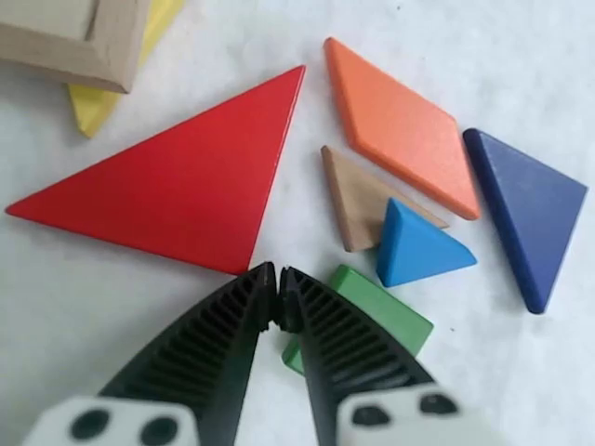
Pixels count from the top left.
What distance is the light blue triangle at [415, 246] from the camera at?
4.8 inches.

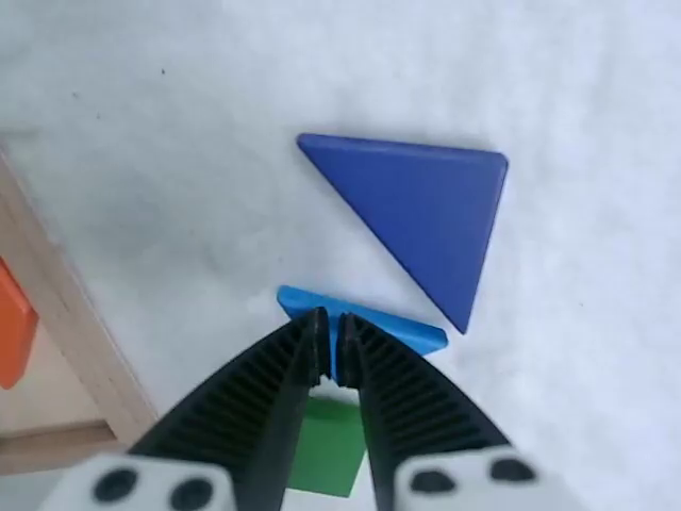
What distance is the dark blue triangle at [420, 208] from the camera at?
4.3 inches.

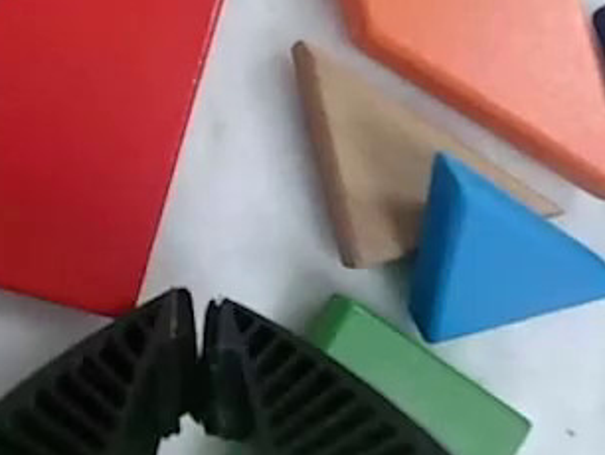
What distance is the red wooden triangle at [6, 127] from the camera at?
4.5 inches.

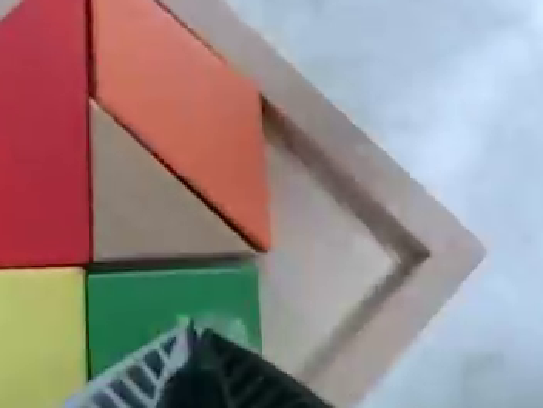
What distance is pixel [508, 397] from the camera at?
6.2 inches.

